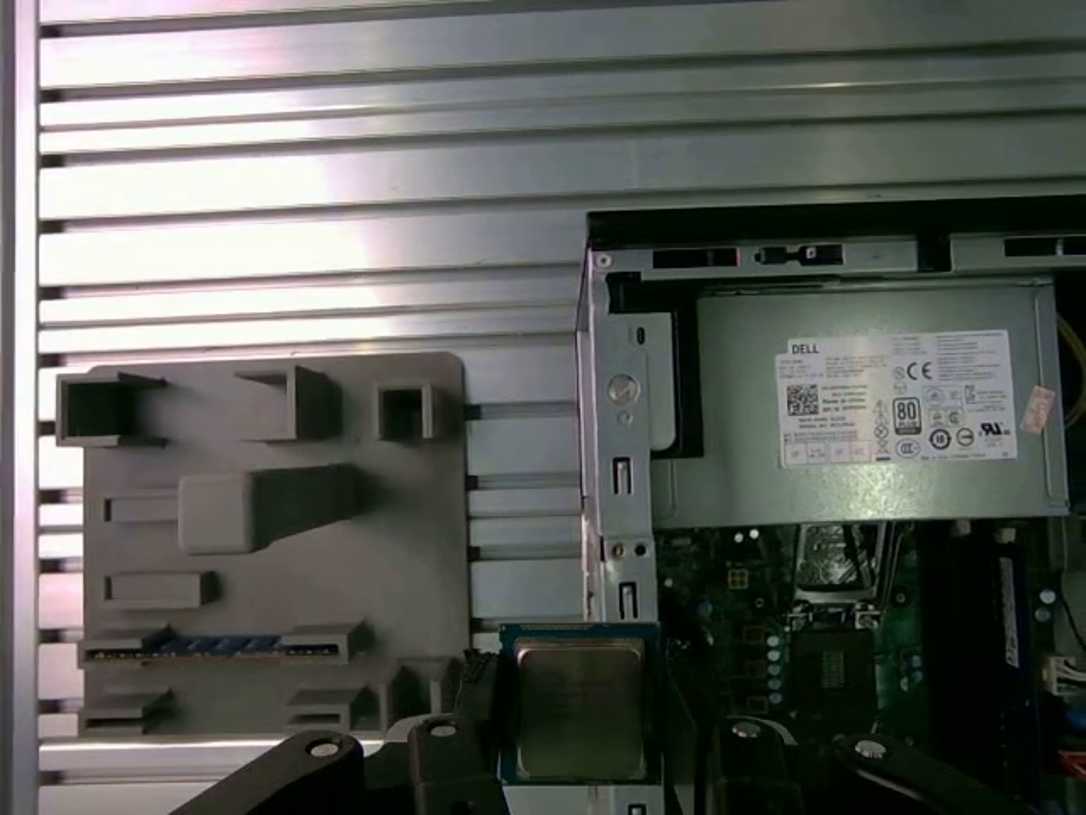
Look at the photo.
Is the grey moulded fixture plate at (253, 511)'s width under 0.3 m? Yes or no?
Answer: Yes
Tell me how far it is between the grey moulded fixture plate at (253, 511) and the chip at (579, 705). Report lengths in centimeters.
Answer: Looks like 14.6 cm.
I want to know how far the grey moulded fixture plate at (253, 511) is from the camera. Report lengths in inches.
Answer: That's 9.4 in.
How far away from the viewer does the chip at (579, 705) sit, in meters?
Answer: It's 0.149 m away.
